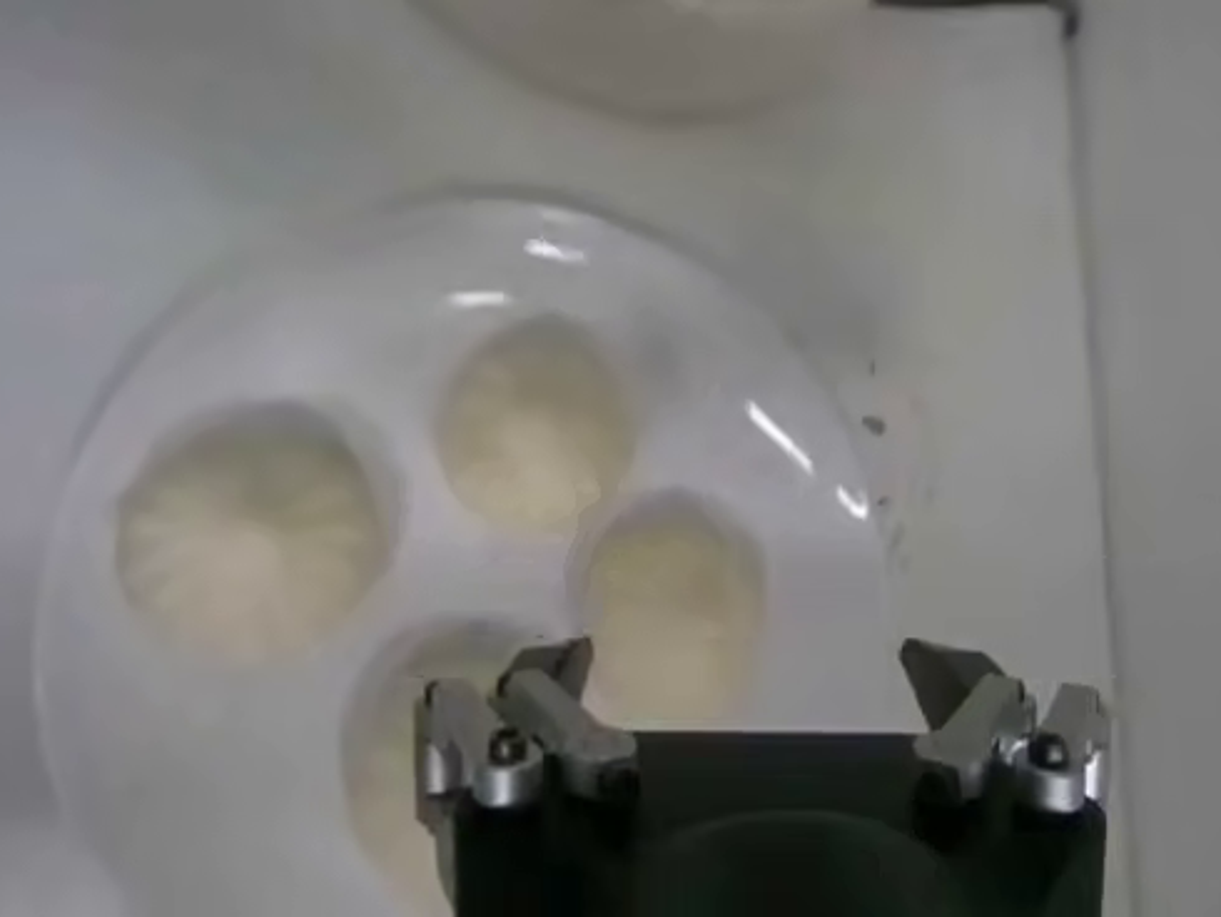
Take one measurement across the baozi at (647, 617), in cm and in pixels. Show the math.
Real size ≈ 7.8 cm
Opposite edges: (585, 628), (762, 599)
Size in the image = √((762 − 585)² + (628 − 599)²) = 179 px
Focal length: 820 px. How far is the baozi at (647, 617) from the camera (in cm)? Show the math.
Distance = focal length × real size ÷ size in the image = 820 × 7.8 ÷ 179 = 35.7 cm
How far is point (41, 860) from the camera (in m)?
0.273
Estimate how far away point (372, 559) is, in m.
0.313
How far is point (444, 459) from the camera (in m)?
0.325
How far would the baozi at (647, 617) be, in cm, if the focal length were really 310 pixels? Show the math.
Distance = focal length × real size ÷ size in the image = 310 × 7.8 ÷ 179 = 13.5 cm
